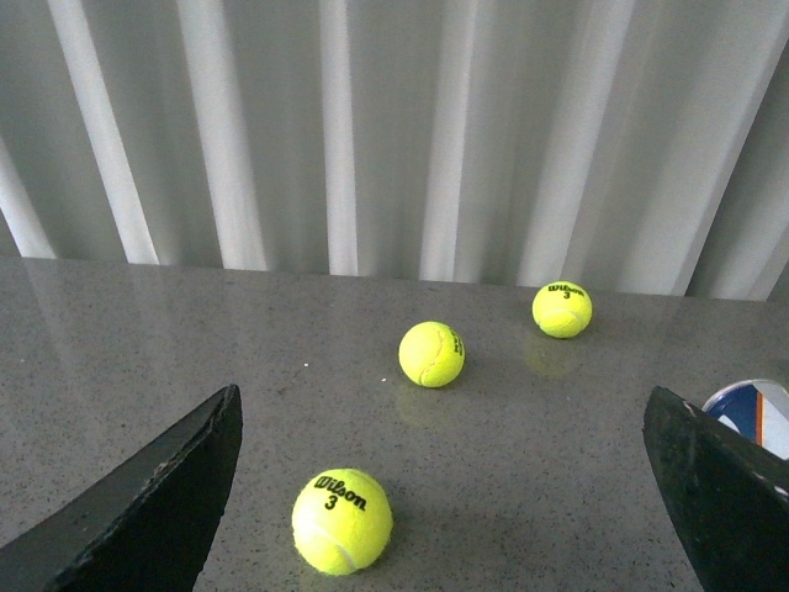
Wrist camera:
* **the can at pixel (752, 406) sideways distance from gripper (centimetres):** right: 23
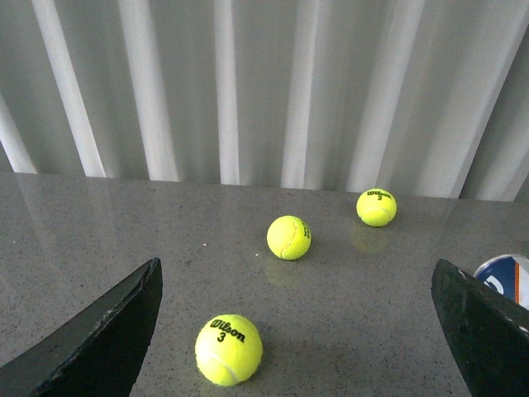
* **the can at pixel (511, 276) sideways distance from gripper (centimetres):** right: 24
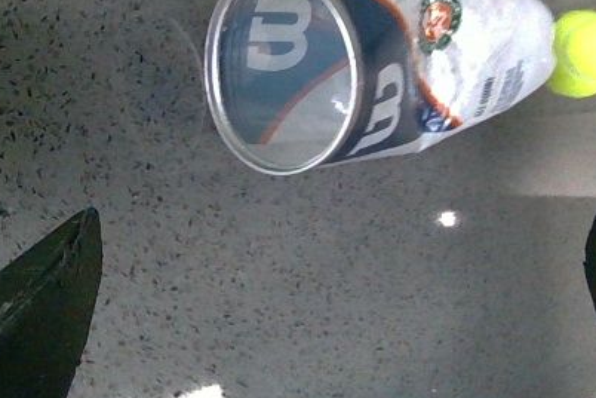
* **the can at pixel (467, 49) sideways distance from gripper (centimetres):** right: 7
